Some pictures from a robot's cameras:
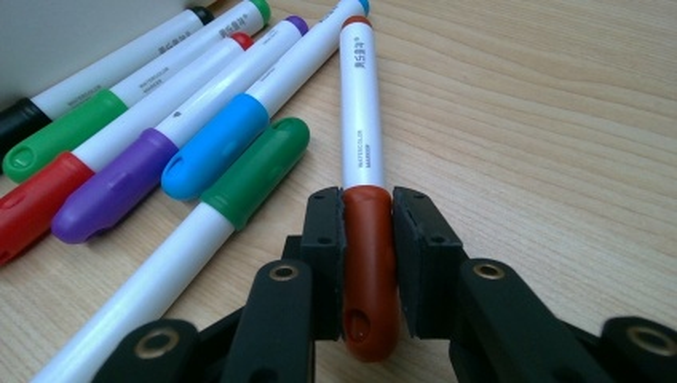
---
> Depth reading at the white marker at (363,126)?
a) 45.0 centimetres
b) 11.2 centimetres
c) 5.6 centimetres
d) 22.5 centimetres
b
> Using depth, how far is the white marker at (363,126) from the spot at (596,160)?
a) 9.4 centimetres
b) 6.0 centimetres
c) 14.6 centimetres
a
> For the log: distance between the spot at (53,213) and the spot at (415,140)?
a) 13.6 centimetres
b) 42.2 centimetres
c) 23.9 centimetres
a
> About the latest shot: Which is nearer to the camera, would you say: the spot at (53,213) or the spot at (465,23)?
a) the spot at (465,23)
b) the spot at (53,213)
b
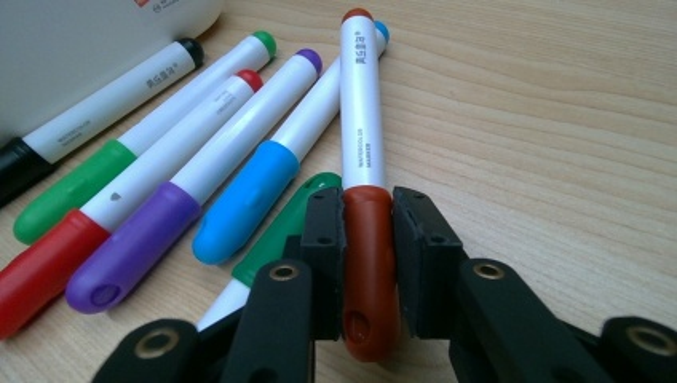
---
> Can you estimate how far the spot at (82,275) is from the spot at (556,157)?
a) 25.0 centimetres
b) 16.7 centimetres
b
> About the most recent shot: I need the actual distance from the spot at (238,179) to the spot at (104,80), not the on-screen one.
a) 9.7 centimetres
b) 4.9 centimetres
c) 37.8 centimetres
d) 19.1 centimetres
a
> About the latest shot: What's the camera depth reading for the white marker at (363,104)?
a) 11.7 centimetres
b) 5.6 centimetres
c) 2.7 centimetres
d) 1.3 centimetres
a
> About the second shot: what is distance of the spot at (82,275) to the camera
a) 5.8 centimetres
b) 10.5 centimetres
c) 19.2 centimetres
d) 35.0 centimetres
b
